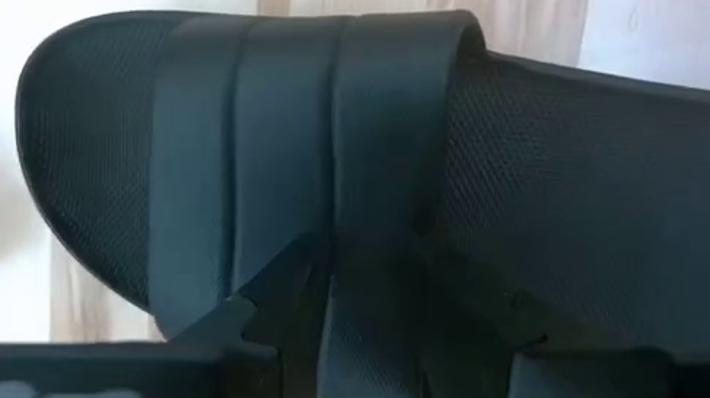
1. Straight-line distance, gripper fingertips to the ribbed strap near (287, 147)? No need to be exact.
0.03 m.
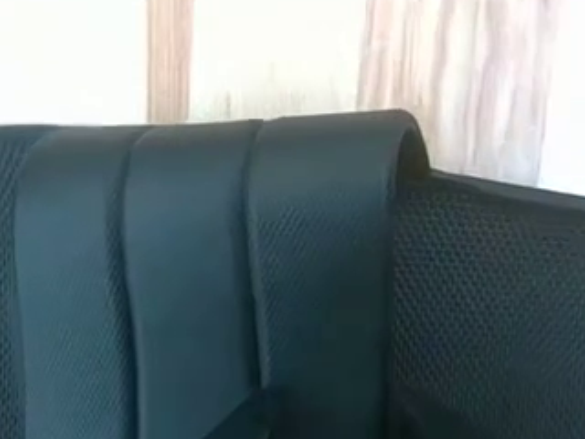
2. Straight-line distance, gripper fingertips to the ribbed strap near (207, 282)? No need to be exact.
0.03 m.
